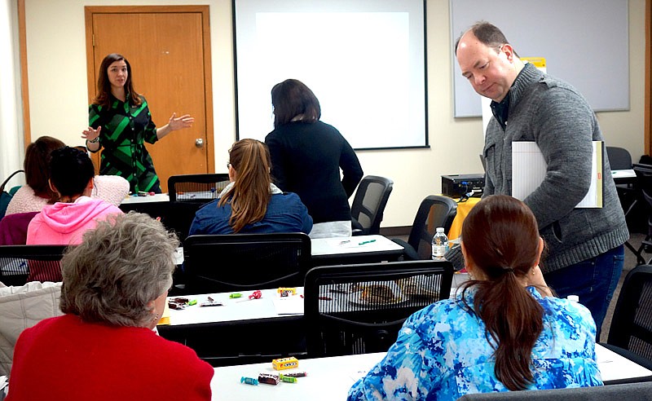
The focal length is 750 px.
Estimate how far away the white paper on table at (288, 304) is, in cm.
273.8
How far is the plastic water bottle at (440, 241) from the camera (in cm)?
383.4
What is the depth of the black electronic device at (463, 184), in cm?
650.0
